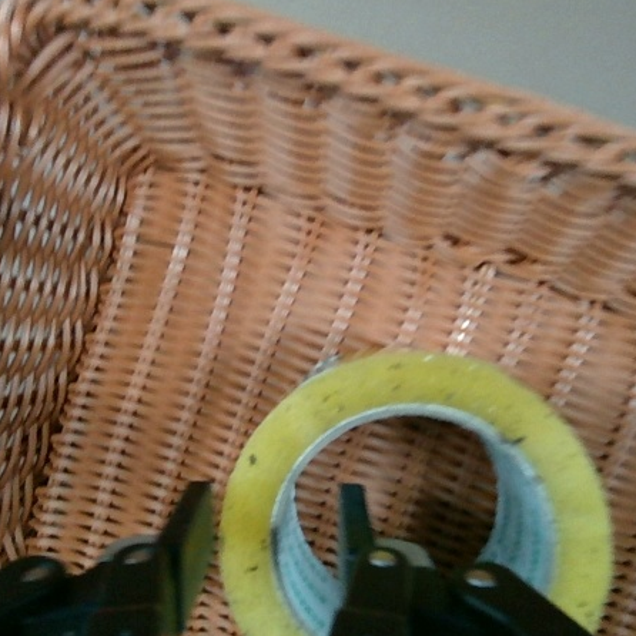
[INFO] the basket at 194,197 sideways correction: 3.4 centimetres left
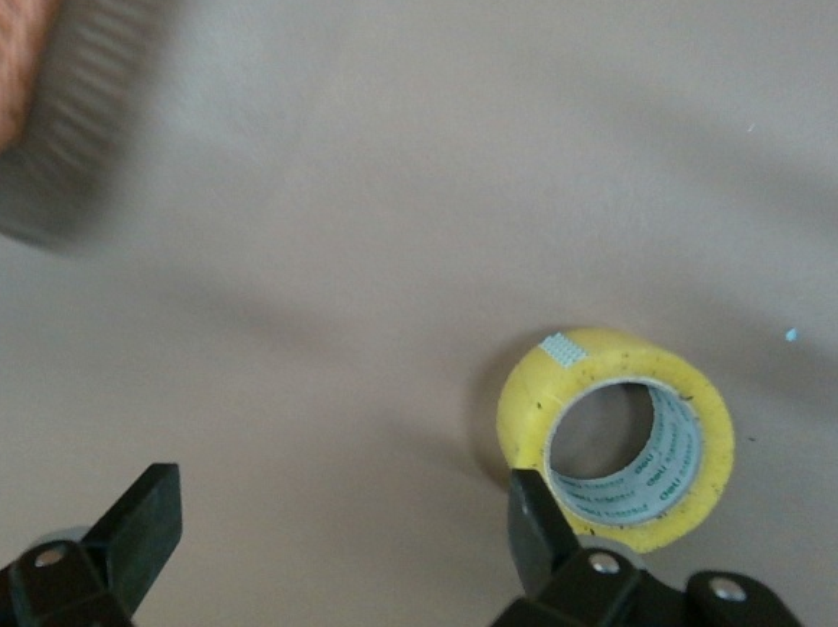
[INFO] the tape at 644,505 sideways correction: 15.2 centimetres right
